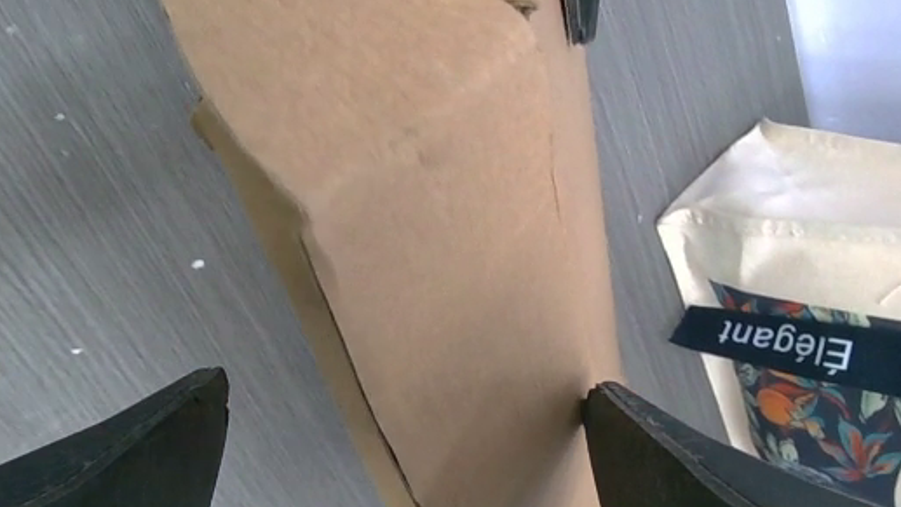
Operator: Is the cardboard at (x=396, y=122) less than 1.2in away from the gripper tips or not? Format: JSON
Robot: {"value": false}
